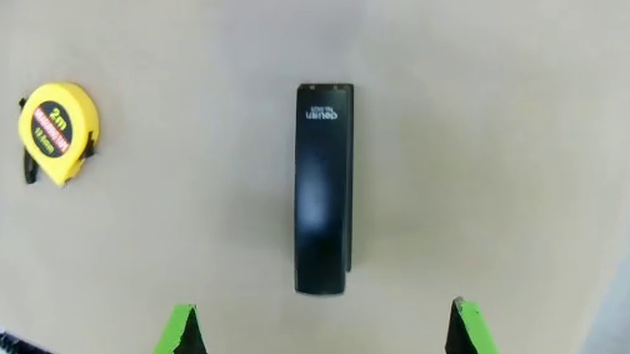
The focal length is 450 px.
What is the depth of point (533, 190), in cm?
27.2
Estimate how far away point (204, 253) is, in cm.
30.0
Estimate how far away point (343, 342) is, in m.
0.31
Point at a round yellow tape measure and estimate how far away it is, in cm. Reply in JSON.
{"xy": [60, 130], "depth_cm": 26.9}
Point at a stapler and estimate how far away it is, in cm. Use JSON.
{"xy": [325, 188], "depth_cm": 23.8}
